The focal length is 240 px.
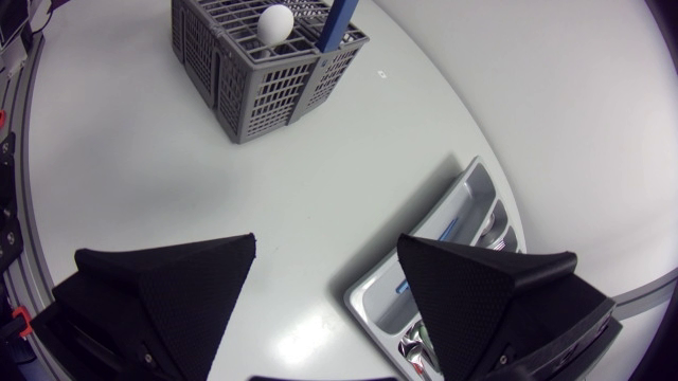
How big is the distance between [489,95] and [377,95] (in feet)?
1.211

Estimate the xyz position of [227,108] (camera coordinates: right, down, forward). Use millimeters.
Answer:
(-104, -72, 224)

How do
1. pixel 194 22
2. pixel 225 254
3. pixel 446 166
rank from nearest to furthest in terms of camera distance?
pixel 225 254, pixel 194 22, pixel 446 166

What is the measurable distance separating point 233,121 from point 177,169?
82 millimetres

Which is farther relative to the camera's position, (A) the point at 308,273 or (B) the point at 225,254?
(A) the point at 308,273

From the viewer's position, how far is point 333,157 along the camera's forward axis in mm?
314

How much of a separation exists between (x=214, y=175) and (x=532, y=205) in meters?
0.794

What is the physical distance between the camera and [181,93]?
0.822 ft

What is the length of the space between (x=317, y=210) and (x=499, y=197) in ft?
1.170

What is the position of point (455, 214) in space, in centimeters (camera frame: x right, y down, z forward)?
(22.5, 6.4, 38.7)

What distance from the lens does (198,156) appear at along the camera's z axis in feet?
0.782

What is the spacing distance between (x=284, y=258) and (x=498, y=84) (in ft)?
2.085

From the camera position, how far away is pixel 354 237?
0.286 m

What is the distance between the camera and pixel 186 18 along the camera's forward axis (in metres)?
0.185

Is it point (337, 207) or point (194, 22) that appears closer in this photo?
point (194, 22)

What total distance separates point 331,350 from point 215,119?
0.303m

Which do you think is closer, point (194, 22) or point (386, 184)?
point (194, 22)

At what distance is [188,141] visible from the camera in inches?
9.35

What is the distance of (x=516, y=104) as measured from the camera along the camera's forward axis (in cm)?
46.4

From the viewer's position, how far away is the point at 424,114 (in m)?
0.449

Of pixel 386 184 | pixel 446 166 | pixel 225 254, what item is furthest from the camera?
pixel 446 166

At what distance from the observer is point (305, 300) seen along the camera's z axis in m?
0.235

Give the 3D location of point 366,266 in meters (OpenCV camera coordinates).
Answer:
(0.045, 0.108, 0.279)
